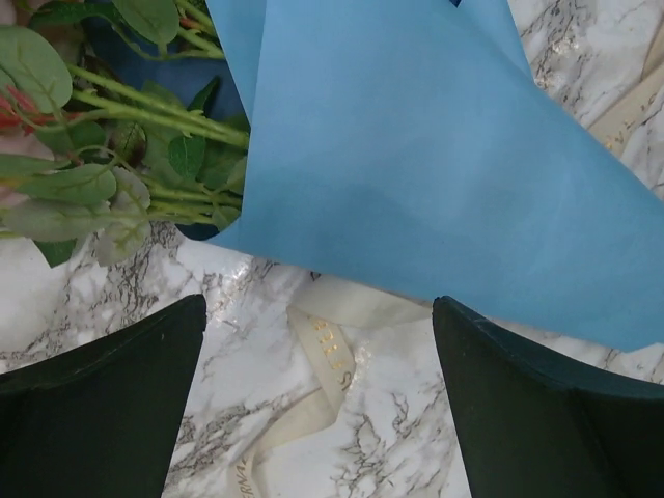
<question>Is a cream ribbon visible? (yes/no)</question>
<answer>yes</answer>
